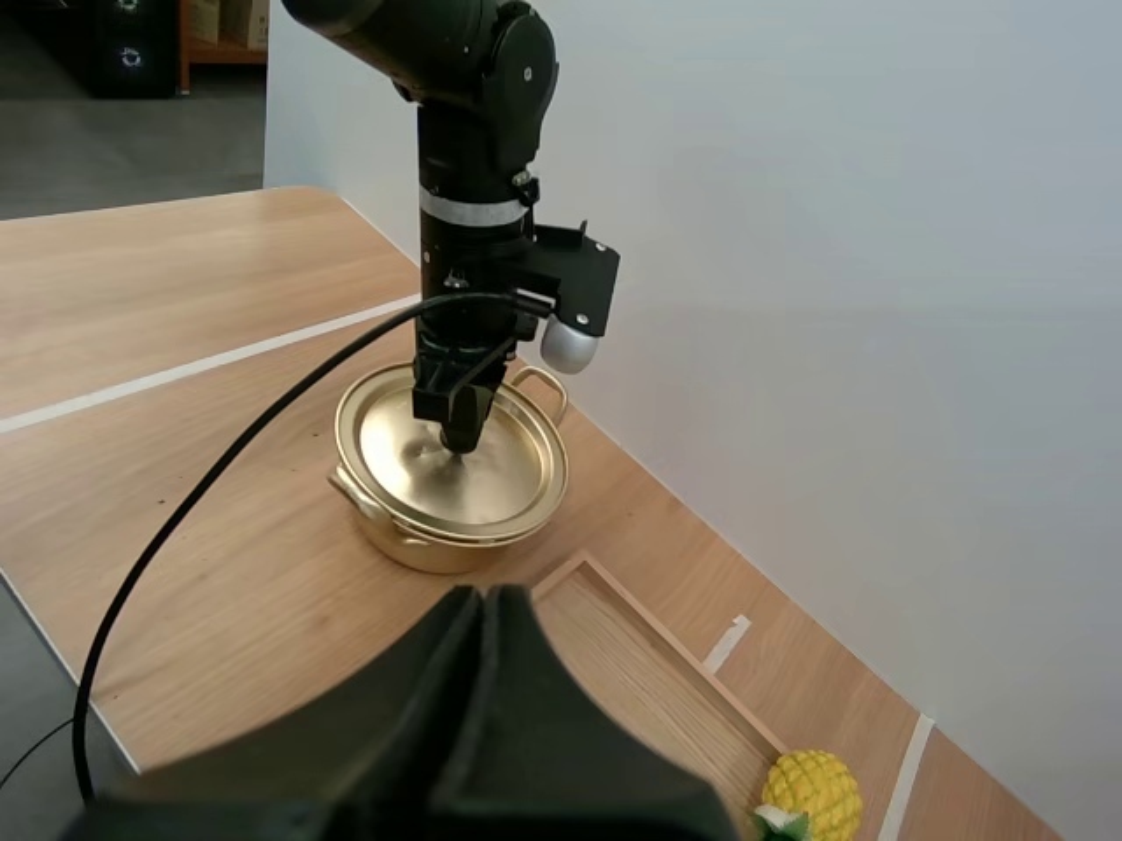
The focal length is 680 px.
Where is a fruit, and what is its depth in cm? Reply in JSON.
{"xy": [807, 798], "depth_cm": 40.4}
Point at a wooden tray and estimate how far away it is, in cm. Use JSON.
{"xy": [640, 657], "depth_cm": 49.5}
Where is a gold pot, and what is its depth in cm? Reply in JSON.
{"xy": [423, 545], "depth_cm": 44.7}
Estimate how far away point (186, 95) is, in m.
2.08
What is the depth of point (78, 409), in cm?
47.8
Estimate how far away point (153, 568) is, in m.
0.42
